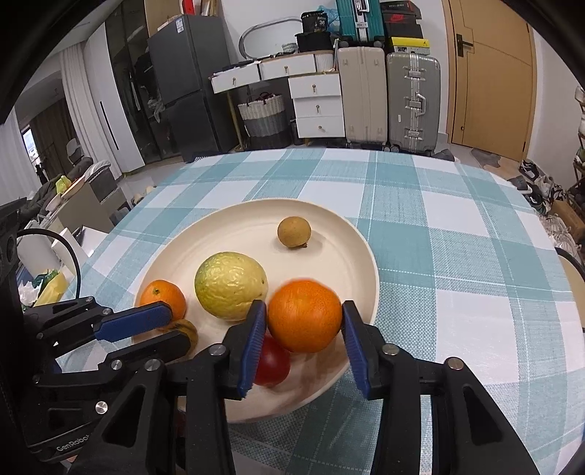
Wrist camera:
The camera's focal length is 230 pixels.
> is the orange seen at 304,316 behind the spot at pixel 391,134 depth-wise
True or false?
False.
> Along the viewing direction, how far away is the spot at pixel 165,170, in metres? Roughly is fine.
I'd estimate 2.19m.
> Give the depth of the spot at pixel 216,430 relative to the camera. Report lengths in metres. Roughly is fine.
Approximately 0.04m.
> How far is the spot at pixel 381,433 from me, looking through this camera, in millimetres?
Depth: 43mm.
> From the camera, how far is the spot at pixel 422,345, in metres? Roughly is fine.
Depth: 0.14m.
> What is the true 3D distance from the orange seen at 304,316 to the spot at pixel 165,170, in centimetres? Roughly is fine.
The distance is about 284cm.
